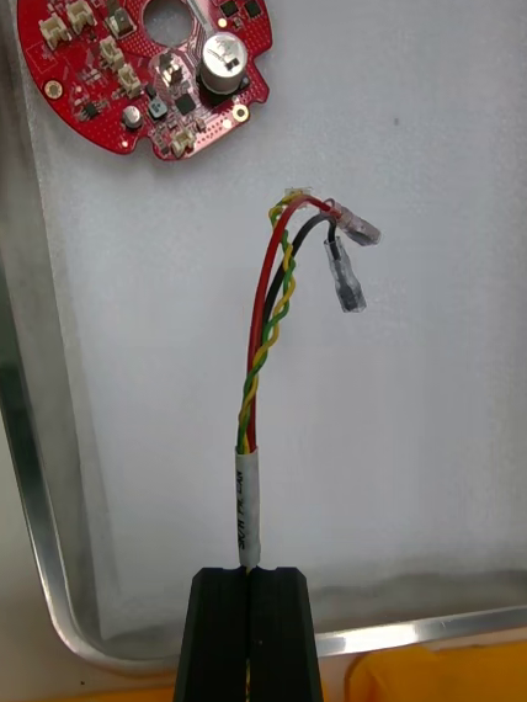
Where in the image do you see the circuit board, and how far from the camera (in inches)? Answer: (150,51), 7.0 inches
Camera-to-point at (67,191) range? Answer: 7.6 inches
